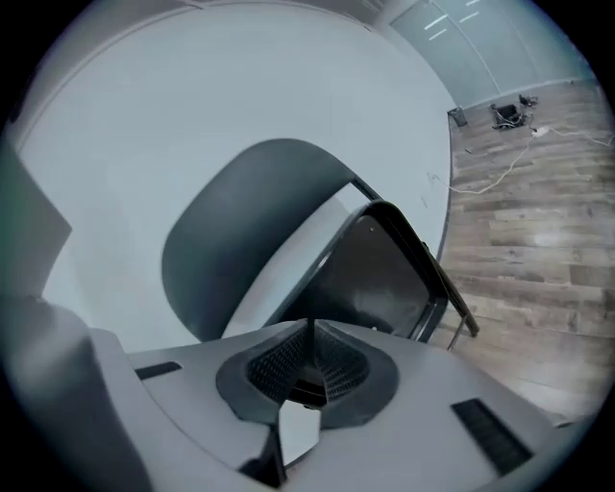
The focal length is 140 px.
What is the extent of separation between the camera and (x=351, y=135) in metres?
0.405

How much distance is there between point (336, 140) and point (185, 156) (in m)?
0.406

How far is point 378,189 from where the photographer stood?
45.2cm

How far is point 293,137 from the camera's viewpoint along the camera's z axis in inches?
12.76

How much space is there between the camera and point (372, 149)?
1.465ft

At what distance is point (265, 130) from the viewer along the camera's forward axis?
293 mm

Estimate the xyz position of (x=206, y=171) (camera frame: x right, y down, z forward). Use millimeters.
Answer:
(-220, -164, 248)

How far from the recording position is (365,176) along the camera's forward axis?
429 millimetres

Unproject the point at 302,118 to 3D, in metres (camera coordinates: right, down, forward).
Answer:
(-0.021, -0.371, 0.331)

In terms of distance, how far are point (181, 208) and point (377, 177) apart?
57.1 cm

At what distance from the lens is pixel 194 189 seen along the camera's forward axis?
0.793 ft

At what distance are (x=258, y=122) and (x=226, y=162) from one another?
5.51 inches

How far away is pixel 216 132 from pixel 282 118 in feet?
0.575

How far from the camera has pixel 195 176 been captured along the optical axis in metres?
0.240

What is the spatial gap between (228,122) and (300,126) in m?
0.189

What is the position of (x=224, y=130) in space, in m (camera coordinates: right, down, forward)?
(-0.198, -0.277, 0.253)

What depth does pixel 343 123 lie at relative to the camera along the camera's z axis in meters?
0.391
